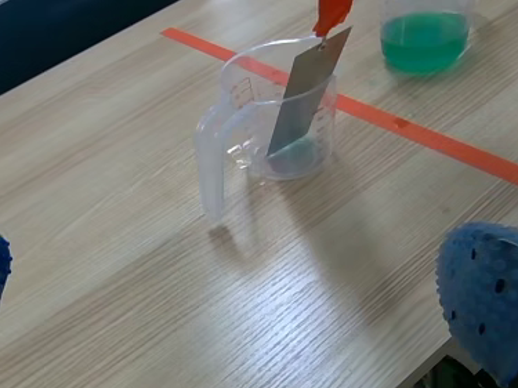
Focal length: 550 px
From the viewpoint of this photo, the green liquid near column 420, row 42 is 48 centimetres away.
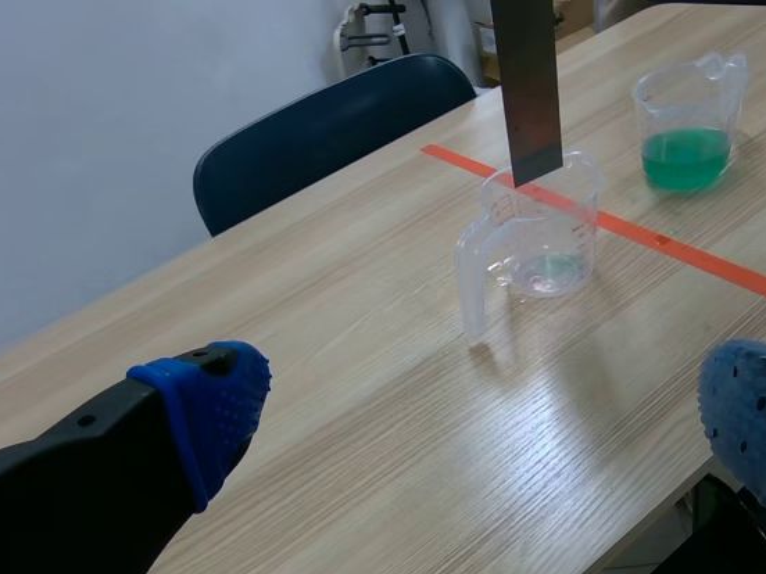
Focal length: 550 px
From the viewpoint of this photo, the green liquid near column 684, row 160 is 48 centimetres away.
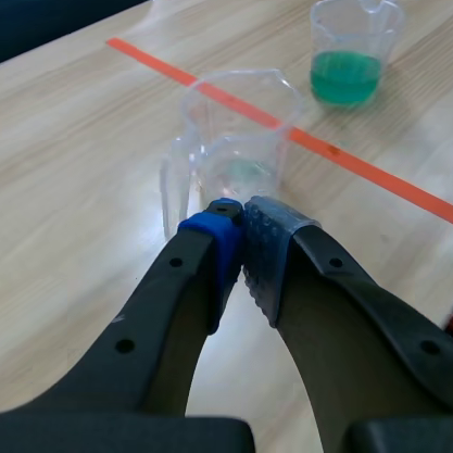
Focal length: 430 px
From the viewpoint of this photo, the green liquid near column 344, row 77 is 44 centimetres away.
